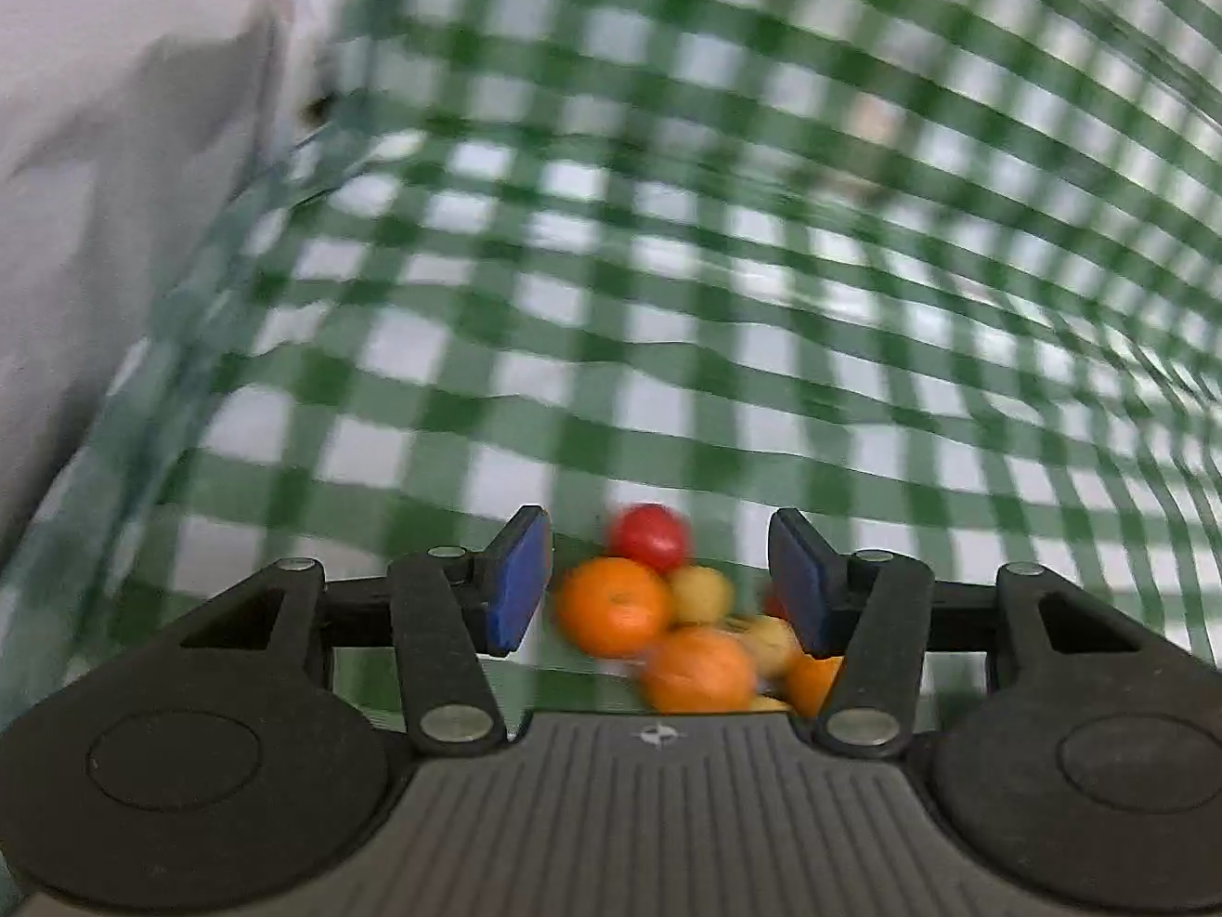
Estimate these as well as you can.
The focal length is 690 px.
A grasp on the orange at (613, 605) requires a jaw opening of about 39 millimetres.
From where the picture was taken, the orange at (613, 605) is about 234 millimetres away.
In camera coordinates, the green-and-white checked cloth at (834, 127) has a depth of 450 millimetres.
